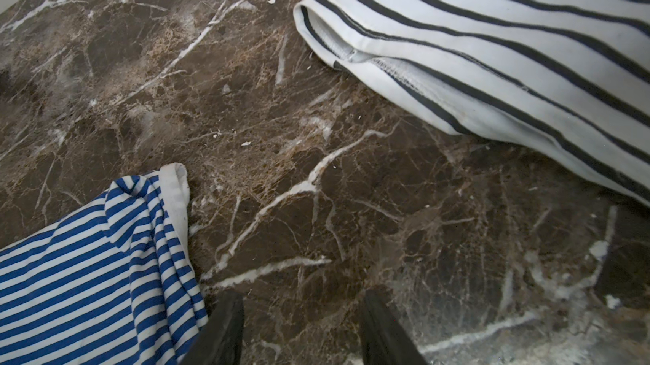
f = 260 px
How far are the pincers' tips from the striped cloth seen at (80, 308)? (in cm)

17.5 centimetres

